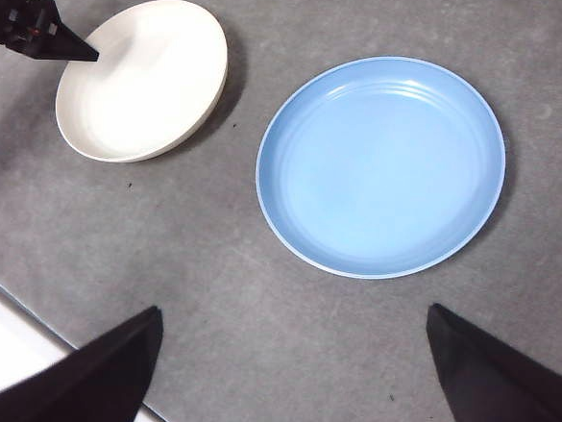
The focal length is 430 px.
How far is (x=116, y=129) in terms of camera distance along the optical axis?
0.470m

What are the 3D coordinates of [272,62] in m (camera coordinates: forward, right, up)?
(0.451, -0.009, 0.154)

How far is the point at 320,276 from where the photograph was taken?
1.170 ft

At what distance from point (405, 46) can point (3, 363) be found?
48.2 cm

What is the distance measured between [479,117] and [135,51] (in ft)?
1.238

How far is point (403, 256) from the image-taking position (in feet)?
1.102

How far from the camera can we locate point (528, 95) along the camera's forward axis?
0.362 metres

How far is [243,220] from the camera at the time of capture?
1.293 feet

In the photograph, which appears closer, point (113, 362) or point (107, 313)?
point (113, 362)

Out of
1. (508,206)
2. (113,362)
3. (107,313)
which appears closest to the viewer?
(113,362)

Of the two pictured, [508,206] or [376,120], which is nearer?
[508,206]

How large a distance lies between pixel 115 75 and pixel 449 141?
368 millimetres

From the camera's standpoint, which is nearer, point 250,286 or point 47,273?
point 250,286

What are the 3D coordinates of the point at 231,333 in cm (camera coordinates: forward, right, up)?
(36.0, -4.1, -10.1)

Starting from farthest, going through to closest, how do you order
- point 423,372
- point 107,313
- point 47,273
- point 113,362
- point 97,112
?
point 97,112 → point 47,273 → point 107,313 → point 423,372 → point 113,362

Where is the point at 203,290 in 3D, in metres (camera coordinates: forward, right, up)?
(0.380, -0.068, -0.070)

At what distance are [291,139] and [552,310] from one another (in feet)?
0.808

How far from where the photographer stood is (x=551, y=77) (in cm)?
36.2

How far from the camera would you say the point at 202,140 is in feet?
1.443

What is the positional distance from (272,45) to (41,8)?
223 millimetres

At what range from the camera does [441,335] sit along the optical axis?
10.9cm

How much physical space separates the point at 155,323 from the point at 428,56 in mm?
376

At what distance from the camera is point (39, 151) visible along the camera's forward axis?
0.500 metres
